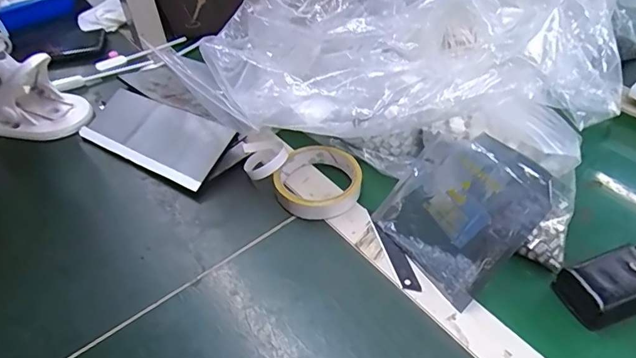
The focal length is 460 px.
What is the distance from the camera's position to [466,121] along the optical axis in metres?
0.476

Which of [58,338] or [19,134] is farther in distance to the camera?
[19,134]

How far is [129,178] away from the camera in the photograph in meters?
0.508

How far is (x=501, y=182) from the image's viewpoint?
1.248 feet

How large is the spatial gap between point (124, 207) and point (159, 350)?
184 mm

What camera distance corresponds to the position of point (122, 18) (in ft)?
2.706

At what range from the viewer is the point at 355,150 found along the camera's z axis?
1.737 feet

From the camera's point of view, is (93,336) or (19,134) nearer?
(93,336)

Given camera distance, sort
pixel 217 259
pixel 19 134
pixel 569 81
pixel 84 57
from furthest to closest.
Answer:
pixel 84 57
pixel 19 134
pixel 217 259
pixel 569 81

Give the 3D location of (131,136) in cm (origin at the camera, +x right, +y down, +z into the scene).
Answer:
(-22.9, -5.2, 55.8)

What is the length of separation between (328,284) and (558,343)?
0.627ft

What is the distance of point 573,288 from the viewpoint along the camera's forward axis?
379 millimetres

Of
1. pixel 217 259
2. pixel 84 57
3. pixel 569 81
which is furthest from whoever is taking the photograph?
pixel 84 57

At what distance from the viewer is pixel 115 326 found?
38.5 centimetres

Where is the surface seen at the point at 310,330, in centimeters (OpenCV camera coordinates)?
(-0.6, 12.6, 37.8)

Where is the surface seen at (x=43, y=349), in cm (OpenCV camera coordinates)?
(-22.5, 14.0, 37.2)

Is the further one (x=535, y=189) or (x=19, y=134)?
(x=19, y=134)

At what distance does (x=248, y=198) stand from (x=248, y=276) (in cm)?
10.4

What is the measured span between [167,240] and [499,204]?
0.307m

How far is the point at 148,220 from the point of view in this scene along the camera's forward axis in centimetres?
47.0

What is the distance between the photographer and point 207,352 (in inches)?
14.40

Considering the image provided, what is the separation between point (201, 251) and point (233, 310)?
0.244 ft

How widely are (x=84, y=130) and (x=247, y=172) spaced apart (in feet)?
0.713
